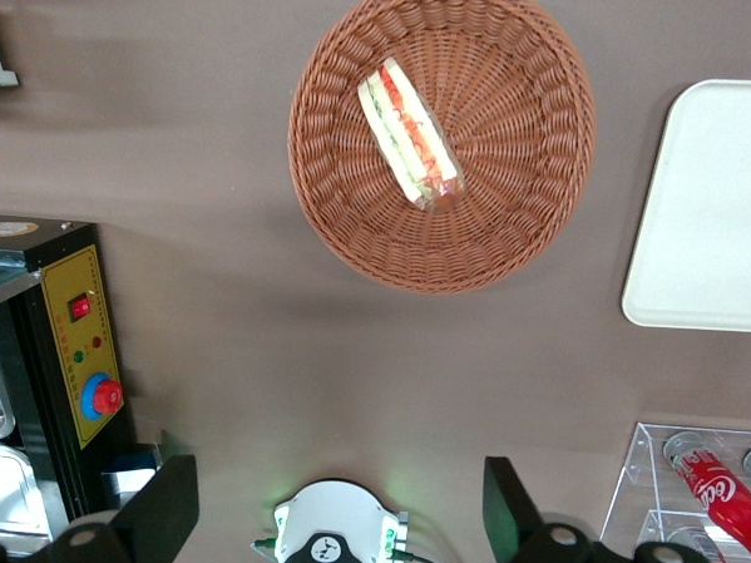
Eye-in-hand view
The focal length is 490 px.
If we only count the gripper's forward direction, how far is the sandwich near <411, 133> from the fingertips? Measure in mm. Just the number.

285

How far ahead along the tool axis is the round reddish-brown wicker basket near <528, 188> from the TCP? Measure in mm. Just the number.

374

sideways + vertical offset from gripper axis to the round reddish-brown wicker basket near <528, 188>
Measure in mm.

171 right, 118 up

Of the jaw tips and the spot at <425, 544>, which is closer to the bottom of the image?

the spot at <425, 544>

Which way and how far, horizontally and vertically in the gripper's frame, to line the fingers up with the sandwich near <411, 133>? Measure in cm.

4.0 right, 15.7 up

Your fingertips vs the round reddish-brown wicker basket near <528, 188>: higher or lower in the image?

lower

